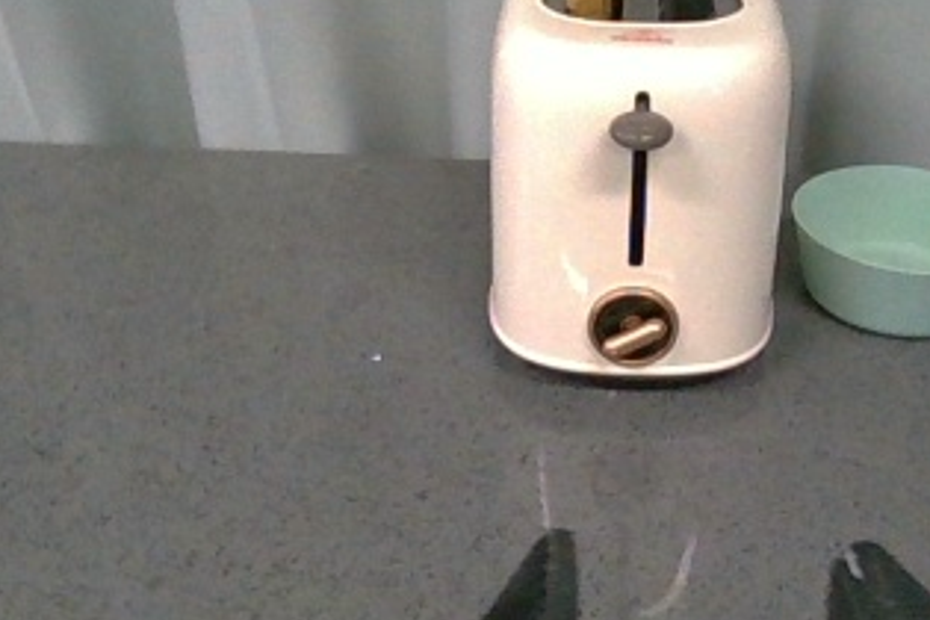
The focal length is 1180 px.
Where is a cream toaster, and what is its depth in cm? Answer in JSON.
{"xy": [642, 122], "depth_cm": 44.9}
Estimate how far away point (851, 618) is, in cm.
9.0
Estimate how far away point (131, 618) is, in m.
0.423
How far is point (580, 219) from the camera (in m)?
0.491
